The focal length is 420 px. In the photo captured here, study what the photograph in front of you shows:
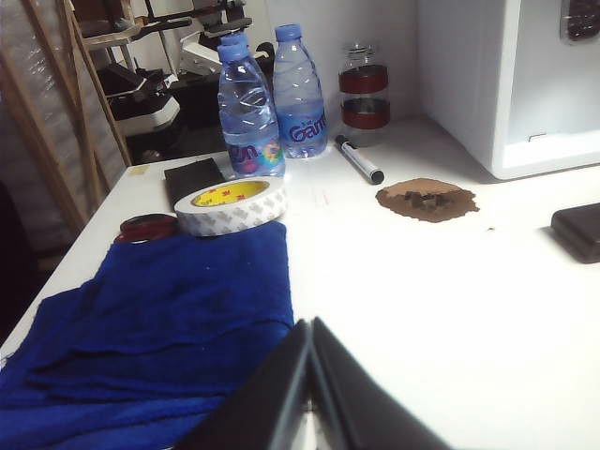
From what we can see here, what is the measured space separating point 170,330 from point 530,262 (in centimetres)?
28.9

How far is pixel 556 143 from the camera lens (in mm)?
466

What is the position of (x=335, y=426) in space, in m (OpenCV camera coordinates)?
(0.004, 0.030, 0.064)

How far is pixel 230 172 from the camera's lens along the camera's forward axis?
0.591m

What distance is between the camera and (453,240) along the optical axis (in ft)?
1.260

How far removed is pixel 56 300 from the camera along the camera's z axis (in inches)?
15.66

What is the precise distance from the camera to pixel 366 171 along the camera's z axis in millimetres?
515

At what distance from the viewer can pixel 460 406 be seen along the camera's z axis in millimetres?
255

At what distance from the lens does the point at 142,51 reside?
130.39 inches

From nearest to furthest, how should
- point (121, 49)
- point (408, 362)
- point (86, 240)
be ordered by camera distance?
point (408, 362) → point (86, 240) → point (121, 49)

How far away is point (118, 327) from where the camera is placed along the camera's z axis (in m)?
0.334

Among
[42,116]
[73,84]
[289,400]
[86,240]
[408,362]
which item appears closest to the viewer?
[289,400]

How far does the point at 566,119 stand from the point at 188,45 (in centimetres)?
361.1

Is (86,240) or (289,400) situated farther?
(86,240)

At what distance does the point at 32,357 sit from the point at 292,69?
410 mm

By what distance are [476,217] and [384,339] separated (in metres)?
0.173

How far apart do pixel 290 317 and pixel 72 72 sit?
200.4 centimetres

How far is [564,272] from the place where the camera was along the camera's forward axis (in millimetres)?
329

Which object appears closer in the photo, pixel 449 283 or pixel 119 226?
pixel 449 283

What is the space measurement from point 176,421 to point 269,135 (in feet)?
1.133

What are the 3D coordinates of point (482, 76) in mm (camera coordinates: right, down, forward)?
(177, -153, 435)

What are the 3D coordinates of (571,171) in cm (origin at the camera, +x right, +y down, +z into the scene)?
(27.7, -5.8, 45.0)

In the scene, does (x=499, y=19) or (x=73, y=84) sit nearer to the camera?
(x=499, y=19)
